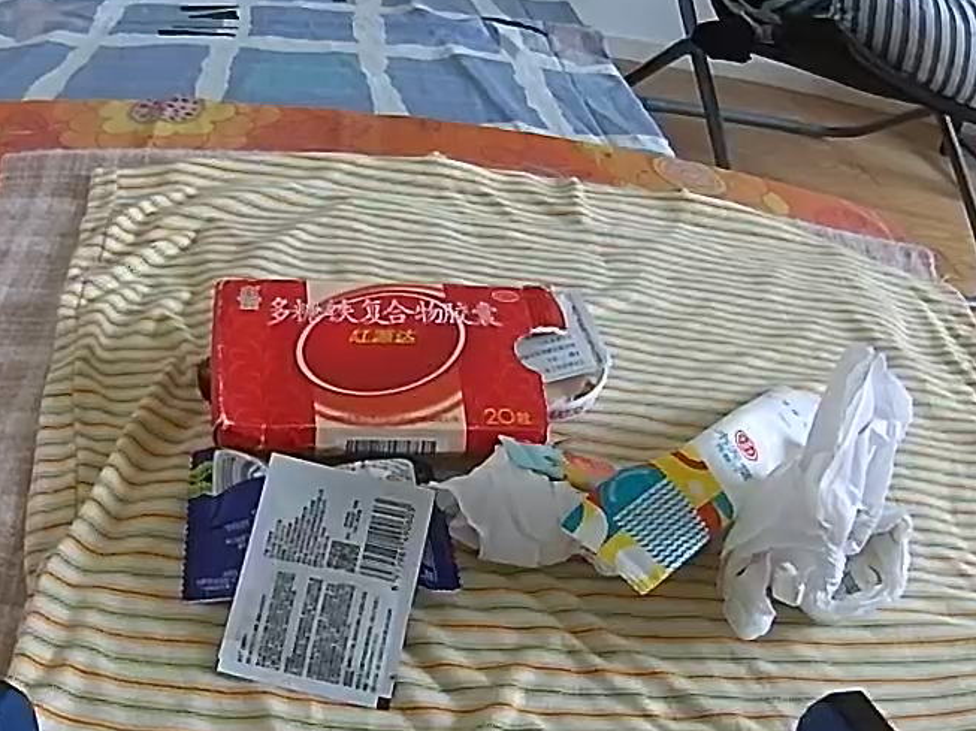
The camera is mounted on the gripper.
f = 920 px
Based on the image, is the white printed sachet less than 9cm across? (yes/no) Yes.
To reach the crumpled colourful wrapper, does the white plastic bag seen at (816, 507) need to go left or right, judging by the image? Left.
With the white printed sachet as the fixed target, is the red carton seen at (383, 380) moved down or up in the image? Down.
